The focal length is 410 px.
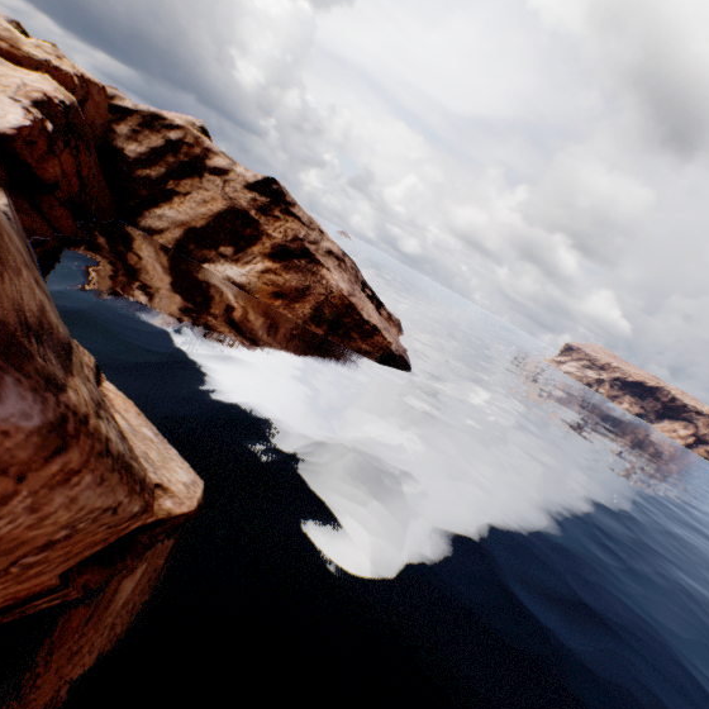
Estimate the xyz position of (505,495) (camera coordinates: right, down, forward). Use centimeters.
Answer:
(919, 858, 2423)

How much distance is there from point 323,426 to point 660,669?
57.3 feet

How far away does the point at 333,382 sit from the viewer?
26837 mm

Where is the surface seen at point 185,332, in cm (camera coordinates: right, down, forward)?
(-935, -120, 2267)

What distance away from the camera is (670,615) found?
20732 millimetres

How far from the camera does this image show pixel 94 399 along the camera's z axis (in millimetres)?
5659

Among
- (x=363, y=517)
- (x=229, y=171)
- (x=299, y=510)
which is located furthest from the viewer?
(x=229, y=171)

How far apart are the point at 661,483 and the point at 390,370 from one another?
43397 millimetres

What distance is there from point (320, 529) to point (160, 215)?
112 ft

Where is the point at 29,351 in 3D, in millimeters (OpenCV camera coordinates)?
(-3429, -27, 4345)

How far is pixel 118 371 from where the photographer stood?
1643 centimetres

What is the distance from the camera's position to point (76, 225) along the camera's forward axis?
2752 cm

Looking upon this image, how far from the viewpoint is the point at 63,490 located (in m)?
4.74

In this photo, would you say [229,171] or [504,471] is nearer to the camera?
[504,471]

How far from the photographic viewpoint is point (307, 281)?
36683 millimetres

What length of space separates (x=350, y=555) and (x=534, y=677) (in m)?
6.94

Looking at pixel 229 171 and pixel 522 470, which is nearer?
pixel 522 470

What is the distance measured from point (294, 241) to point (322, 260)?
3006mm

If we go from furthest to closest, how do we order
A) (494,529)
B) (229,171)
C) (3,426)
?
(229,171) > (494,529) > (3,426)

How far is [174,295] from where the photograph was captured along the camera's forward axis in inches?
1053

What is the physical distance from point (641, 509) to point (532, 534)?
22.7 meters

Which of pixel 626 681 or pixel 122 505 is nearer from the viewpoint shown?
pixel 122 505

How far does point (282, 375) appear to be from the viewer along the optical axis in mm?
23913
